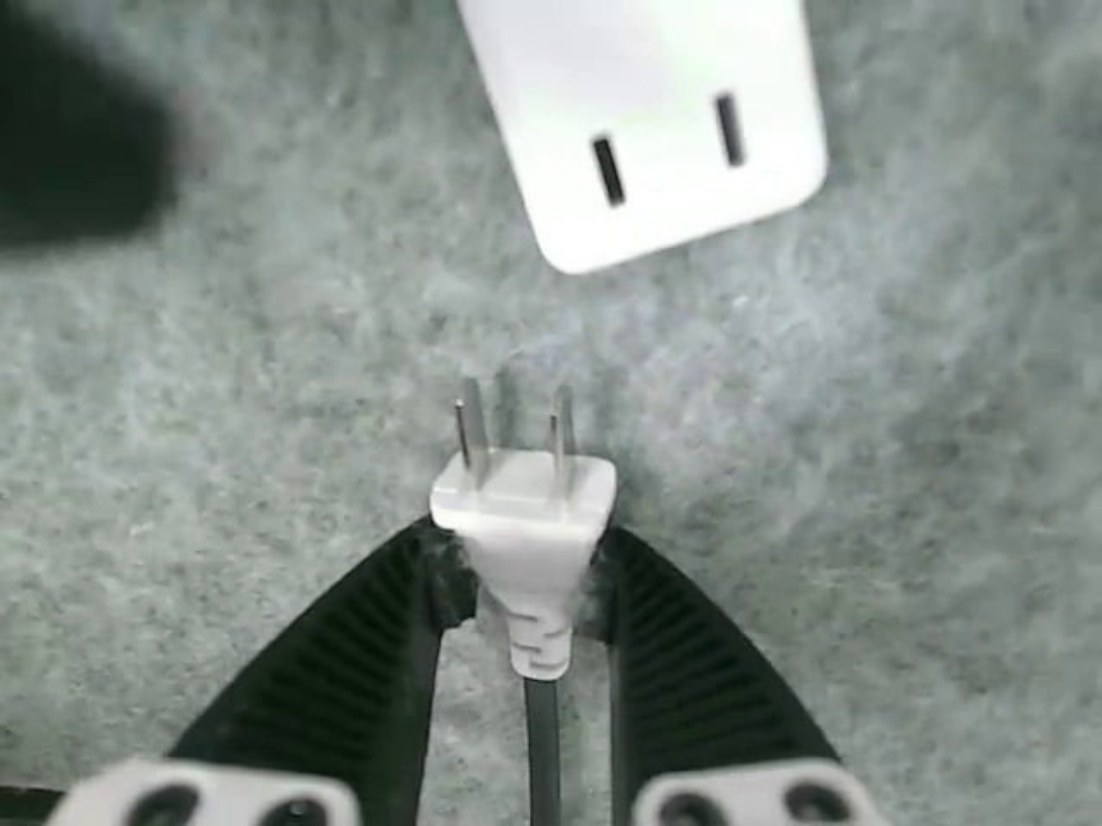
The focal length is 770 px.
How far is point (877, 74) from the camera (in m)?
0.088
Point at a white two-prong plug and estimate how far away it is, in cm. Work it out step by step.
Pixel: (529, 511)
Endpoints: (431, 501), (595, 547)
Size in pixels = sqrt((595 - 431)**2 + (547 - 501)**2) = 170 px
Real size ~ 2.3 cm
Depth = focal length * real size / size in pixels = 770 * 2.3 / 170 = 10.4 cm
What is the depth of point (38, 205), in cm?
9.8
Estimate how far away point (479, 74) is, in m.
0.090
